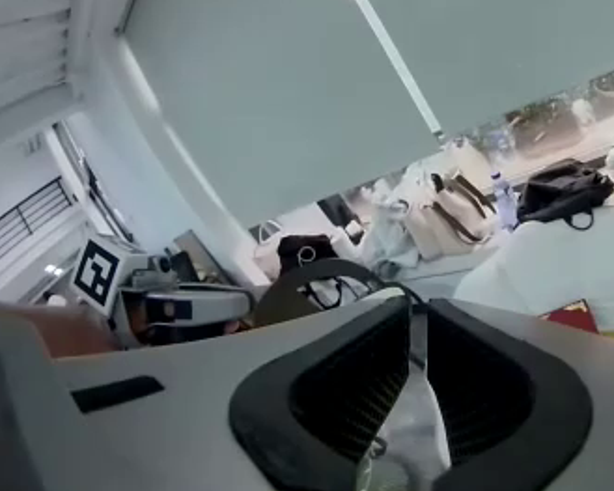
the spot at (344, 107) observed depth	1.08 metres
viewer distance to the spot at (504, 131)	1.06 metres
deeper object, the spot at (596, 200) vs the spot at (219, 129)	the spot at (219, 129)
